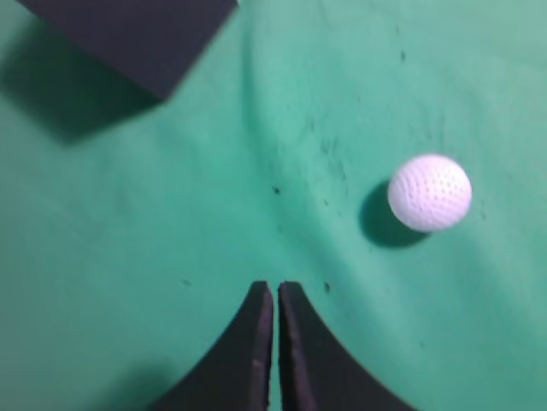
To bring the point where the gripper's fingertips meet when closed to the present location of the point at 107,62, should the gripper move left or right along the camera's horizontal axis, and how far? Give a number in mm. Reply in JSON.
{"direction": "left", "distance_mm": 83}

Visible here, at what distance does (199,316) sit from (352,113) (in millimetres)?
158

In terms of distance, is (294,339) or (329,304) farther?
(329,304)

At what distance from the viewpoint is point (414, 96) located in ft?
0.837

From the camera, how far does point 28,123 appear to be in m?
0.306

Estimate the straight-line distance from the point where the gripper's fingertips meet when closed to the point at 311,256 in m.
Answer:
0.135

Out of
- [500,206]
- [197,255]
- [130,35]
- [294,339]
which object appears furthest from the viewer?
[197,255]

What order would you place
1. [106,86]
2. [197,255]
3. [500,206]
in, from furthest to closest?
[106,86] > [197,255] > [500,206]

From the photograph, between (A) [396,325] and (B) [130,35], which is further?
(A) [396,325]

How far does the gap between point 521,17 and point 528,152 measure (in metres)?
0.081

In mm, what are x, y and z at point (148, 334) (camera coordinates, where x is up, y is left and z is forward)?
(-91, 80, 267)

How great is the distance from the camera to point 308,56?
0.894 feet

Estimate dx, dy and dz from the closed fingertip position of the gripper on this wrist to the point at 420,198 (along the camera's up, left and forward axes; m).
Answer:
(0.021, -0.074, 0.090)

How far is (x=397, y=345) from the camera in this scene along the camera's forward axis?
239 millimetres

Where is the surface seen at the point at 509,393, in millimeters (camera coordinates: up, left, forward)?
(-109, -126, 227)

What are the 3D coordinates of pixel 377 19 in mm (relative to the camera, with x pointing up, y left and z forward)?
(108, -64, 267)

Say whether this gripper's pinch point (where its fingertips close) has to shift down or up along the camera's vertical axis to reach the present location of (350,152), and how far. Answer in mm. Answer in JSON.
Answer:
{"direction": "up", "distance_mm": 48}

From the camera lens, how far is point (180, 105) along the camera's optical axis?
28.5 cm

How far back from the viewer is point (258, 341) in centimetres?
8.4

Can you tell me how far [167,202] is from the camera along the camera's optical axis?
0.907ft

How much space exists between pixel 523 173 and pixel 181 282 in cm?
21.2

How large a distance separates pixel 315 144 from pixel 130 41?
0.120 metres

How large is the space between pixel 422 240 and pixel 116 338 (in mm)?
200

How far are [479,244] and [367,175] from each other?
0.239 ft

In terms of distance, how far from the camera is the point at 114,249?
0.914 ft

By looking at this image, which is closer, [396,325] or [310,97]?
[396,325]

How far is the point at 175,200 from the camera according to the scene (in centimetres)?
27.5
